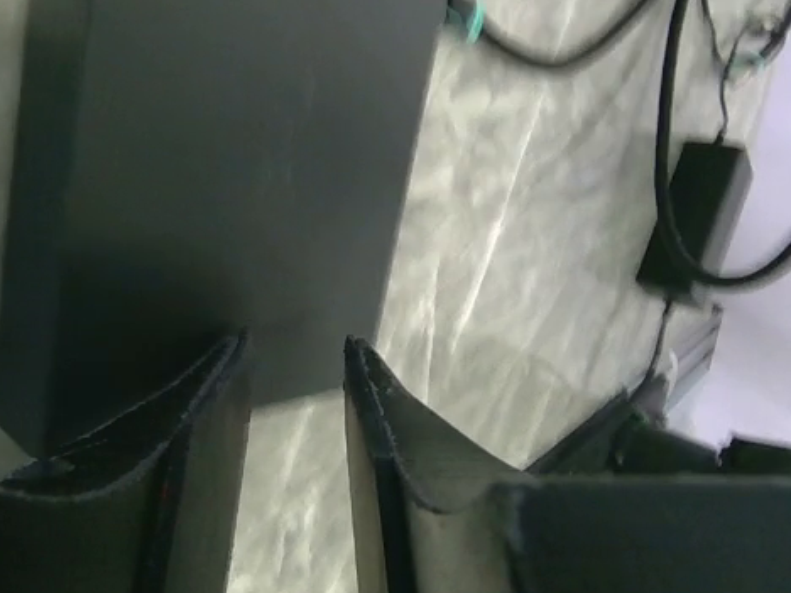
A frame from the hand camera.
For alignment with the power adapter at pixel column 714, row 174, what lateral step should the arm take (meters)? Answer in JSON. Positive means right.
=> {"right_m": 0.258}
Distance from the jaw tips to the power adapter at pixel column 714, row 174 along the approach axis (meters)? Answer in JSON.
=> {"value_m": 0.243}
